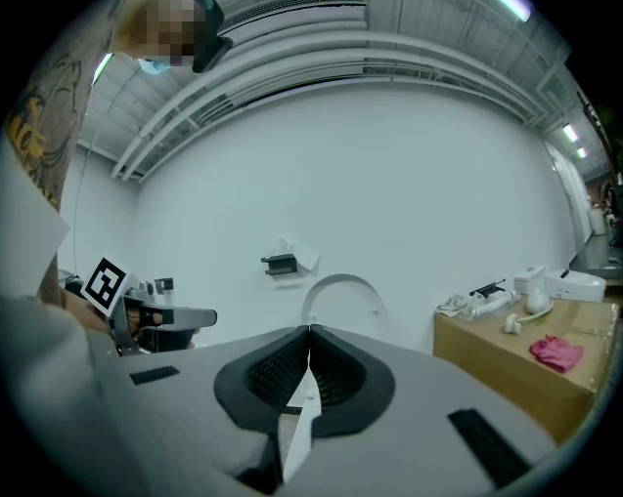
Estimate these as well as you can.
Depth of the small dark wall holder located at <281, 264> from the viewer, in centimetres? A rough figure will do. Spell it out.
seventy-nine centimetres
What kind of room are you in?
You are in an indoor space with plain white walls and exposed pipes or ducts along the ceiling.
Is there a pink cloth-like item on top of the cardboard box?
Yes, there is.
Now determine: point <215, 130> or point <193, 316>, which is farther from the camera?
point <215, 130>
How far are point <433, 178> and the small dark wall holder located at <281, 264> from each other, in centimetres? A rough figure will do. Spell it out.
one hundred nine centimetres
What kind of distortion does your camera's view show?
Strong fisheye distortion with dark corners.
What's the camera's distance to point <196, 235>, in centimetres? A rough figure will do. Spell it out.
ninety-nine centimetres
